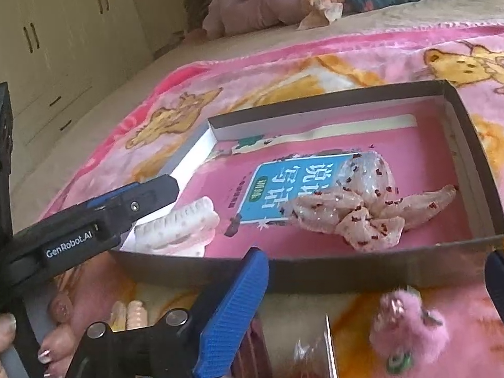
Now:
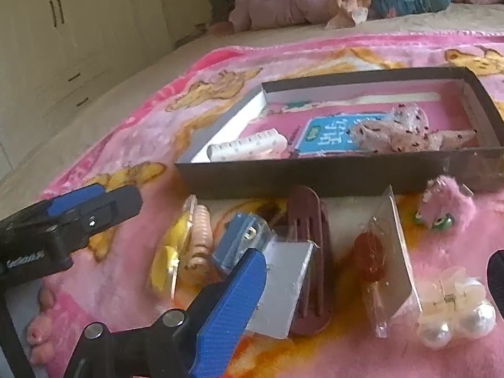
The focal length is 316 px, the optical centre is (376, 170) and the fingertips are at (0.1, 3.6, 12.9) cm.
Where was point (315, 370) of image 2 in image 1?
out of view
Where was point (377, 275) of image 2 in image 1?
out of view
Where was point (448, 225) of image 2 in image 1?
[407, 366]
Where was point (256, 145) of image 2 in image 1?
[182, 226]
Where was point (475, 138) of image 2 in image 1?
[455, 201]
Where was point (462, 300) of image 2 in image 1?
out of view
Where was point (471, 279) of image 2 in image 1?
out of view
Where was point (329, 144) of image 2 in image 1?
[273, 208]
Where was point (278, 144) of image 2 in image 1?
[208, 221]
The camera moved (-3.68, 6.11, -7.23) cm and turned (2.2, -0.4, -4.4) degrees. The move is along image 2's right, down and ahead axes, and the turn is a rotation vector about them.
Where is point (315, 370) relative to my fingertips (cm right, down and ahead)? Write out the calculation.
Match in image 1: out of view, so can't triangulate
Depth ≈ 14.6 cm
Right of the camera ≈ -3.4 cm
Down from the camera ≈ 11.0 cm
From the fingertips = (right, down, depth) − fingertips = (-3.4, 11.0, 14.6) − (0.1, 3.6, 12.9) = (-3.5, 7.4, 1.7) cm
Between the fingers? no
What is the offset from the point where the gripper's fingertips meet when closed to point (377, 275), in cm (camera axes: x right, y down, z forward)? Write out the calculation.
Match in image 1: out of view, so can't triangulate
Depth ≈ 18.1 cm
Right of the camera ≈ 0.1 cm
Down from the camera ≈ 6.2 cm
From the fingertips = (right, down, depth) − fingertips = (0.1, 6.2, 18.1) − (0.1, 3.6, 12.9) = (0.0, 2.6, 5.2) cm
Between the fingers? no
